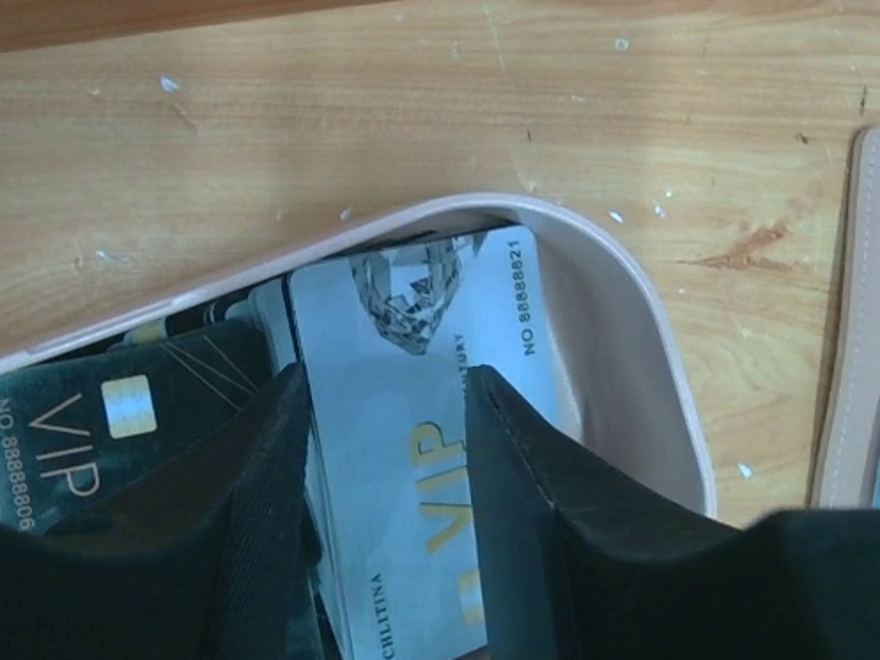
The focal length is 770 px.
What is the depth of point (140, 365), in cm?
14.2
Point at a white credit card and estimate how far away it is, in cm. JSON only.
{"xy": [415, 310], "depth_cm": 15.0}
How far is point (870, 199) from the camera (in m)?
0.189
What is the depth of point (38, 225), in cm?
16.6
